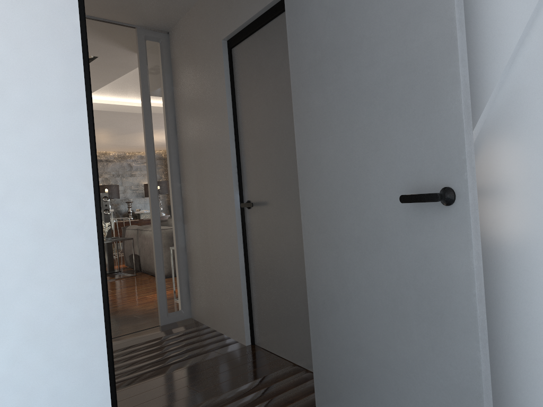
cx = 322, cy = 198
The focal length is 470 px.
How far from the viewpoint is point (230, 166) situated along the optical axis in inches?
126

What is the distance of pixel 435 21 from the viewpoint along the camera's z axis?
4.79 feet

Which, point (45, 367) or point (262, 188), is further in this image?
point (262, 188)

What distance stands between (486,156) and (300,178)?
88cm

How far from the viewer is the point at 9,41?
1.33m

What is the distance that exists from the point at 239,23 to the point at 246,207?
3.90 ft

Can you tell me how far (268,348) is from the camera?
3043mm

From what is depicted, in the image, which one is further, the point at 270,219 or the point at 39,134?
the point at 270,219

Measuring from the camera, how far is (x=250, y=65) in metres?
2.98

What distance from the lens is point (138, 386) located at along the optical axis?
2.62m

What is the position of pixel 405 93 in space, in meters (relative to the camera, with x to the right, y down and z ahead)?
(0.28, -0.36, 1.58)

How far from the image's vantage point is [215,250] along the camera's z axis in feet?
11.6

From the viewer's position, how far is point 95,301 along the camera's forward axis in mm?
1458

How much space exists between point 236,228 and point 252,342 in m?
0.79

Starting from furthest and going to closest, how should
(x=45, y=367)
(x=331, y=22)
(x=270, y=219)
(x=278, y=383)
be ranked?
(x=270, y=219) > (x=278, y=383) > (x=331, y=22) > (x=45, y=367)

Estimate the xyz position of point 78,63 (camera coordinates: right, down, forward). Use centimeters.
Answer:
(-76, -42, 145)

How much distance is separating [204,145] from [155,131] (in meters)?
0.68

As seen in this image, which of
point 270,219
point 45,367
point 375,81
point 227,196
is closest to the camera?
point 45,367

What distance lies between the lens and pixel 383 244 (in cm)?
173

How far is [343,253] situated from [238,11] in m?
1.84

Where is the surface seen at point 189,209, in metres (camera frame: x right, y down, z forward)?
(-1.12, 0.09, 3.94)

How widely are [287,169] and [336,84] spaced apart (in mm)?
900

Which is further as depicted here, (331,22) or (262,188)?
(262,188)
